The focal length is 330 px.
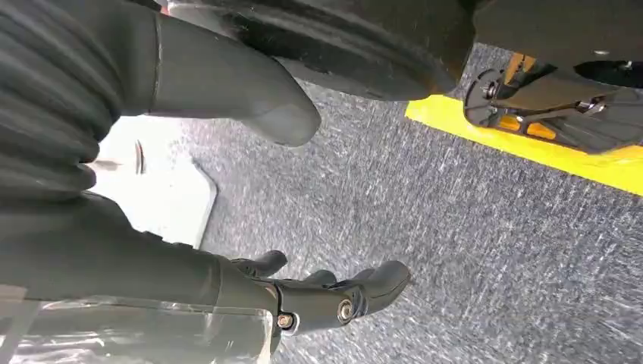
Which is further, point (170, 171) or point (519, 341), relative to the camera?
point (170, 171)

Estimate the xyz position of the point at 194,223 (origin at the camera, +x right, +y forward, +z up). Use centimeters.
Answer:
(-55.6, 143.2, -16.9)

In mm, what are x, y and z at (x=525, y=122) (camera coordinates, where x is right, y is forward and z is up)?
(343, 548, 105)

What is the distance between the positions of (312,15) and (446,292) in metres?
0.71

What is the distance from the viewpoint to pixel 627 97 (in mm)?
487

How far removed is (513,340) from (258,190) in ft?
2.80

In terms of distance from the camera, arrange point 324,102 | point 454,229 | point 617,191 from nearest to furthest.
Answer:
1. point 617,191
2. point 454,229
3. point 324,102

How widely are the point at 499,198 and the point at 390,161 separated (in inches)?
10.10

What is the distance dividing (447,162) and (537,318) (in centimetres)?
33.1

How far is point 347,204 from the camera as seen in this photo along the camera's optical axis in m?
0.88

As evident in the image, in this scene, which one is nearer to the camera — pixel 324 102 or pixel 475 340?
pixel 475 340

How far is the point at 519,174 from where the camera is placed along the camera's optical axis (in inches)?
23.87

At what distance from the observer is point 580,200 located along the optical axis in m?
0.54

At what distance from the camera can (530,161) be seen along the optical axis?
59.4 cm

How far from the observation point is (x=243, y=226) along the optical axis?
4.006 ft

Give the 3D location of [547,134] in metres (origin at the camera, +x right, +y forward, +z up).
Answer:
(0.386, 0.554, 0.085)

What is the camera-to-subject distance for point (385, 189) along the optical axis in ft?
2.63

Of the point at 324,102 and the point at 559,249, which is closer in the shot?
the point at 559,249

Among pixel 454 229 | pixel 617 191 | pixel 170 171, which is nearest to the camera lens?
pixel 617 191

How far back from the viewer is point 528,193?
1.951ft

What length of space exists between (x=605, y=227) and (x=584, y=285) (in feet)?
0.33

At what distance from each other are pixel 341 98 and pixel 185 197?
0.94m

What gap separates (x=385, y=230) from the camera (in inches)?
31.33
